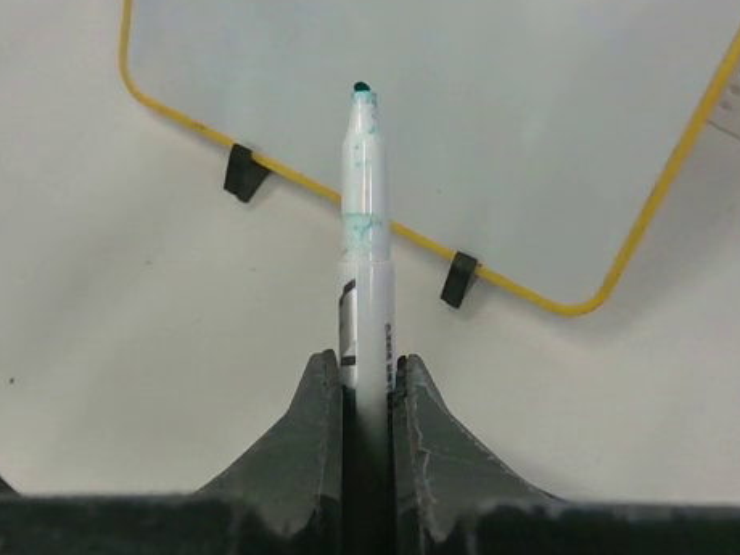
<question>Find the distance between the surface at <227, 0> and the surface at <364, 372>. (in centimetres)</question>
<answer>35.5 centimetres.</answer>
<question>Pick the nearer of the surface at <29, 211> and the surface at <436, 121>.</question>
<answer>The surface at <436, 121>.</answer>
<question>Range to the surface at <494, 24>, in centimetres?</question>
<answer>34.6 centimetres.</answer>
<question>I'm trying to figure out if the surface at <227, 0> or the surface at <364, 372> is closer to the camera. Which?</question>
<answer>The surface at <364, 372>.</answer>
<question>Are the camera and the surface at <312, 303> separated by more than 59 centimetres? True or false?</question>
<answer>False.</answer>
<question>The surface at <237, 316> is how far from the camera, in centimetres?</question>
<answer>41.9 centimetres.</answer>
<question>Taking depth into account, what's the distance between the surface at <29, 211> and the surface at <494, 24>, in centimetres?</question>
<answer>31.6 centimetres.</answer>
